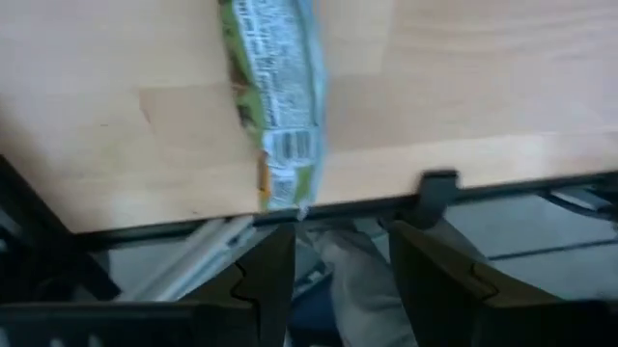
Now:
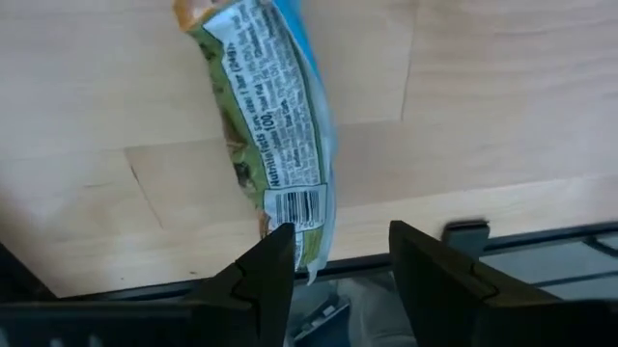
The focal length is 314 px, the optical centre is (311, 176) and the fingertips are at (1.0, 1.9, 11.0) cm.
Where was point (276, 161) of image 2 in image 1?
[274, 103]
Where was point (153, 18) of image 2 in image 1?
out of view
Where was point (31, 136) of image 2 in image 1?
[51, 74]
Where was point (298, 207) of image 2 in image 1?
[293, 146]
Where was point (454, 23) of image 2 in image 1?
out of view
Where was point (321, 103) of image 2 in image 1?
[316, 49]
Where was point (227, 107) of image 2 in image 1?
[234, 49]
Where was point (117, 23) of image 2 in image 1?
out of view
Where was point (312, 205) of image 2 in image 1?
[305, 144]
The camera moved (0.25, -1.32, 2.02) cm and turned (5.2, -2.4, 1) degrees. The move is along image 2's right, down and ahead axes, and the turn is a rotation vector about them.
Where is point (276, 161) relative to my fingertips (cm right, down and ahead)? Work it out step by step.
Same point in image 1: (274, 103)
Lens distortion: small
With the camera's turn undone = (274, 103) rotated by (-5.2, 2.4, -1) degrees = (287, 133)
Shift in y = 133 - 161 = -28 px
Pixels from centre = 133 - 176 = -43 px
Depth = (focal length · move down - pixels from centre · move ahead) / shift = (314 · (-1.32) - (-43) · 2.02) / (-28) = (-414.48 - (-86.86)) / (-28) = -327.62 / (-28) = 11.7 cm
Right of the camera = (x - centre x) · depth / focal length = (276 - 311) · 11.7 / 314 = -1.3 cm
Down from the camera = (y - centre y) · depth / focal length = (161 - 176) · 11.7 / 314 = -0.6 cm
From the fingertips = (right, down, depth) - fingertips = (-1.3, -0.6, 11.7) - (1.0, 1.9, 11.0) = (-2.3, -2.5, 0.7) cm
Between the fingers? no
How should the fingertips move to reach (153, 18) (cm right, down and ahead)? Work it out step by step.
Same point in image 1: out of view, so can't triangulate
Depth ≈ 9.6 cm
Right of the camera = (x - centre x) · depth / focal length = (153 - 311) · 9.6 / 314 = -4.8 cm
Down from the camera = (y - centre y) · depth / focal length = (18 - 176) · 9.6 / 314 = -4.8 cm
From the fingertips = (right, down, depth) - fingertips = (-4.8, -4.8, 9.6) - (1.0, 1.9, 11.0) = (-5.8, -6.7, -1.4) cm
Between the fingers? no
